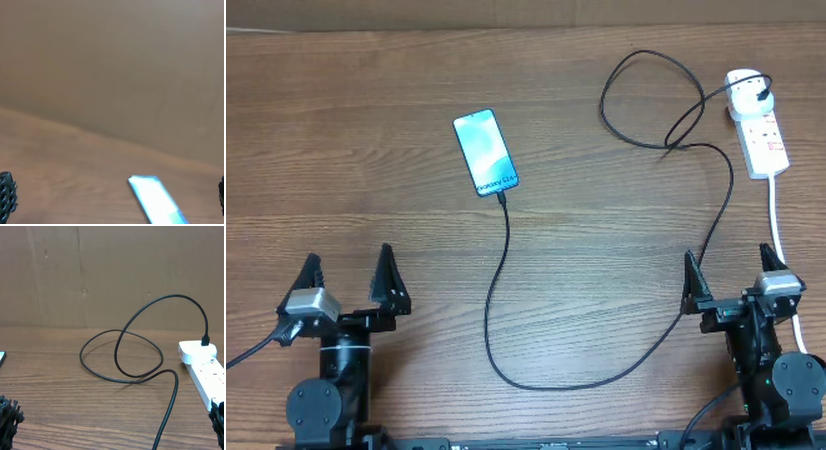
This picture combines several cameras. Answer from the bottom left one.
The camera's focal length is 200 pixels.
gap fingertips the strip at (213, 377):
12.7 inches
